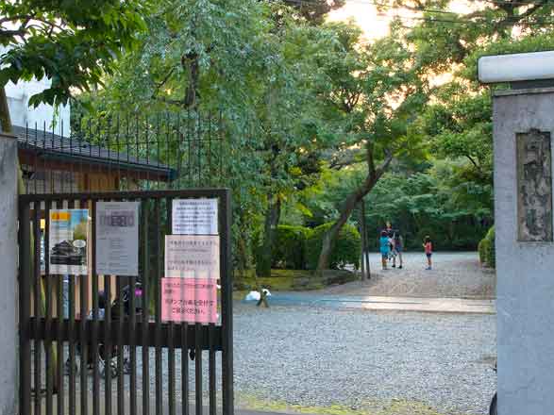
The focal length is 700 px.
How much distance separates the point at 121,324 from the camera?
17.3 ft

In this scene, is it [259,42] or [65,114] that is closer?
[259,42]

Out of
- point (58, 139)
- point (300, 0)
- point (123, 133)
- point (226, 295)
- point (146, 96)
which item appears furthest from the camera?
point (300, 0)

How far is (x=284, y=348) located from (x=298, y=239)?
45.7ft

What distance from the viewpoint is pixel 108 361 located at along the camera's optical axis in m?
5.58

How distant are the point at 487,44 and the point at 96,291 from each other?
14398 millimetres

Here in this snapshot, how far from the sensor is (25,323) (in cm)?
562

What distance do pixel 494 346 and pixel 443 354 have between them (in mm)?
1166

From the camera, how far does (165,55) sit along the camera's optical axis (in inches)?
563

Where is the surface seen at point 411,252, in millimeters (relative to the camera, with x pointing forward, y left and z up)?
(46003, -8769, -2924)

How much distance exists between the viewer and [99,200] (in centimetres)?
540

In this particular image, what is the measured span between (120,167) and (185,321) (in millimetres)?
2146

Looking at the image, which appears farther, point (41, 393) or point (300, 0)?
point (300, 0)

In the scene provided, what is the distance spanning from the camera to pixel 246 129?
14.9 meters

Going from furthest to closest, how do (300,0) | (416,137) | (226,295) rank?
(300,0)
(416,137)
(226,295)

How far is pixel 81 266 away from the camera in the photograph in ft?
17.9

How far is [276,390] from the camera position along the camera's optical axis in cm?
813

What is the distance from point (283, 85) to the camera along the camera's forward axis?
1593 centimetres

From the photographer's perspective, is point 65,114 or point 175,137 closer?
point 175,137

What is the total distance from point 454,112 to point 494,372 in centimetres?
1055

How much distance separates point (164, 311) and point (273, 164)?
46.0ft

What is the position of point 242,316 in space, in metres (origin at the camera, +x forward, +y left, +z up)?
(15.27, 0.77, -2.39)

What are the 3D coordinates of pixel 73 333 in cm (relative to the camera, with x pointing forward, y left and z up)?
(545, 161, -100)
